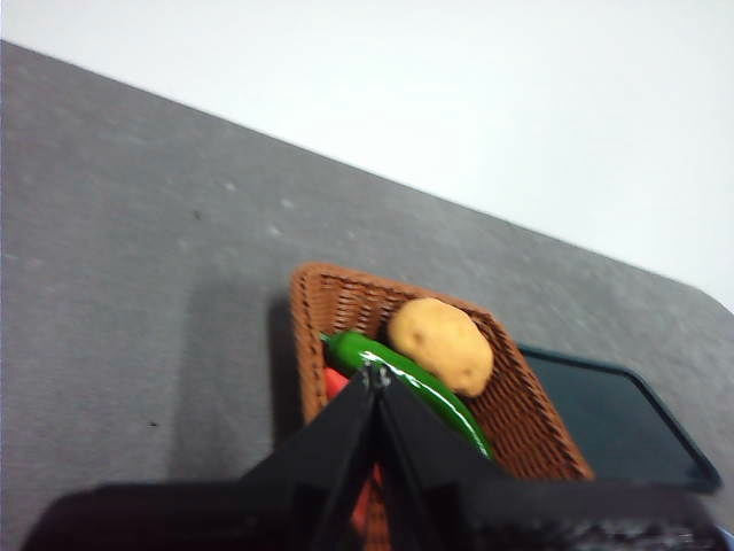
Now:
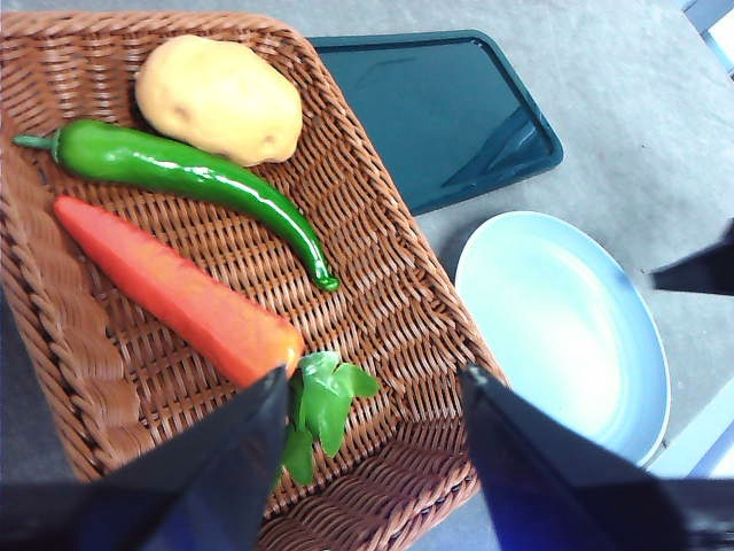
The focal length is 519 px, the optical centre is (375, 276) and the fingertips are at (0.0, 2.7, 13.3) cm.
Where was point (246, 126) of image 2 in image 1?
[455, 356]
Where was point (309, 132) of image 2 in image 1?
[495, 384]
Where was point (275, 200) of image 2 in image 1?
[465, 415]
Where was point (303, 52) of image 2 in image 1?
[497, 329]
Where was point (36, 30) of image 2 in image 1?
[345, 277]
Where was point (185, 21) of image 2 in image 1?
[426, 293]
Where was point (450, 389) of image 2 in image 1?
out of view
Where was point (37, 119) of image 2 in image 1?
[321, 328]
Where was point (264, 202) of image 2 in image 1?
[456, 414]
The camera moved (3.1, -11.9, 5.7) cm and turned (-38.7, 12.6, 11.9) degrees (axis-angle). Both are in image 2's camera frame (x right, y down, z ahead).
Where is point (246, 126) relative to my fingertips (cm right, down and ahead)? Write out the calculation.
Match in image 1: (455, 356)
Lens distortion: small
Corrected for the turn = (455, 356) rotated by (38.7, -12.6, -11.9) degrees = (315, -29)
Parallax in y = -29 - 126 = -155 px
Pixels from centre = -29 - 276 = -305 px
Depth = (focal length * move down - pixels from centre * move ahead) / parallax = (519 * (-11.9) - (-305) * 5.7) / (-155) = (-6176.1 - (-1738.5)) / (-155) = -4437.6 / (-155) = 28.6 cm
Right of the camera = (x - centre x) * depth / focal length = (246 - 375) * 28.6 / 519 = -7.1 cm
Down from the camera = (y - centre y) * depth / focal length = (126 - 276) * 28.6 / 519 = -8.3 cm
Offset = (right, down, depth) - fingertips = (-7.1, -8.3, 28.6) - (0.0, 2.7, 13.3) = (-7.1, -11.0, 15.3) cm
Between the fingers? no
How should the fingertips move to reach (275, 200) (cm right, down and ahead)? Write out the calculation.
Match in image 1: (465, 415)
Lens distortion: small
Corrected for the turn = (465, 415) rotated by (38.7, -12.6, -11.9) degrees = (337, 39)
Parallax in y = 39 - 200 = -161 px
Pixels from centre = 39 - 276 = -237 px
Depth = (focal length * move down - pixels from centre * move ahead) / parallax = (519 * (-11.9) - (-237) * 5.7) / (-161) = (-6176.1 - (-1350.9)) / (-161) = -4825.2 / (-161) = 30.0 cm
Right of the camera = (x - centre x) * depth / focal length = (275 - 375) * 30.0 / 519 = -5.8 cm
Down from the camera = (y - centre y) * depth / focal length = (200 - 276) * 30.0 / 519 = -4.4 cm
Offset = (right, down, depth) - fingertips = (-5.8, -4.4, 30.0) - (0.0, 2.7, 13.3) = (-5.8, -7.1, 16.7) cm
Between the fingers? no
